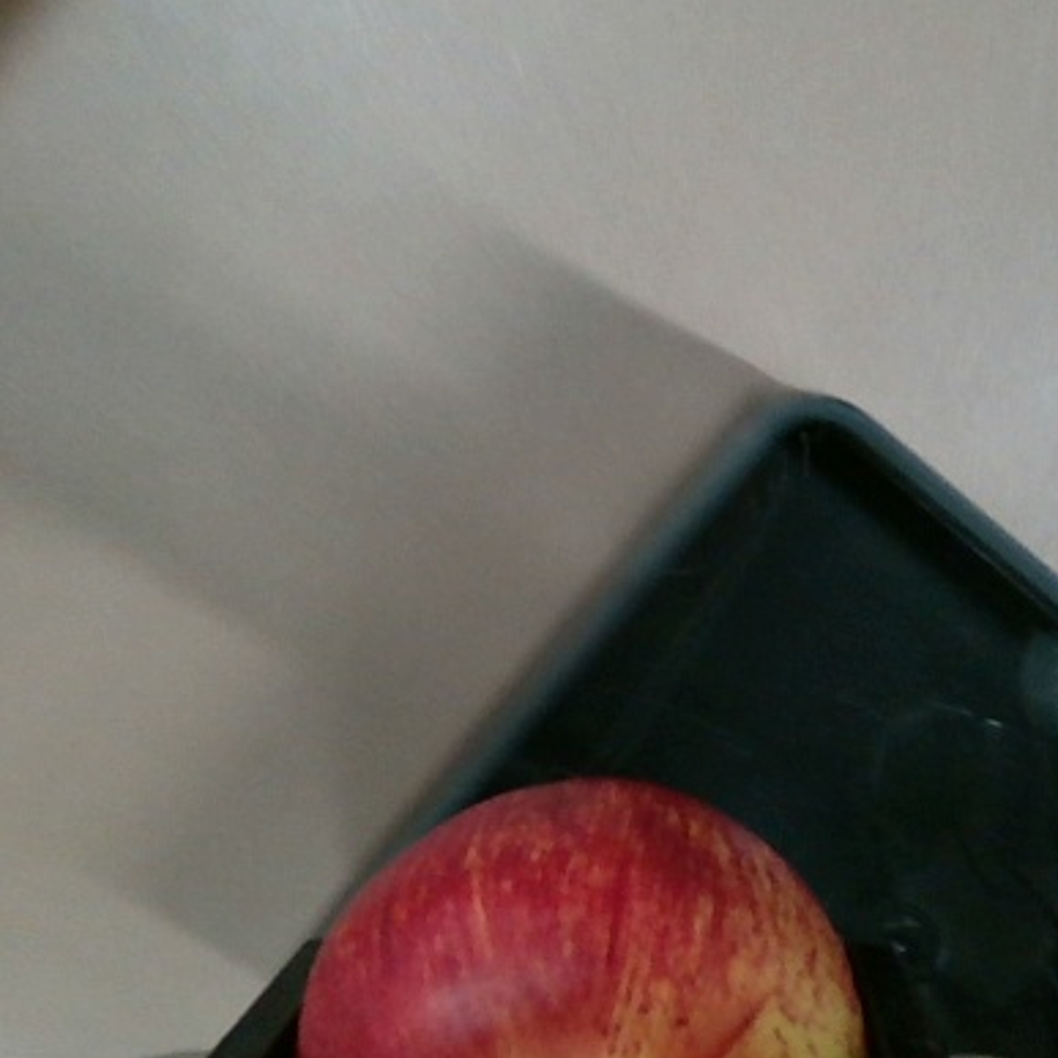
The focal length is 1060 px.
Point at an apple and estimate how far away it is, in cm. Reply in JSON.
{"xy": [580, 1029], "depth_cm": 11.2}
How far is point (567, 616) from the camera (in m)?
0.318
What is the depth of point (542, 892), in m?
0.120
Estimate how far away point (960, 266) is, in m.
0.287
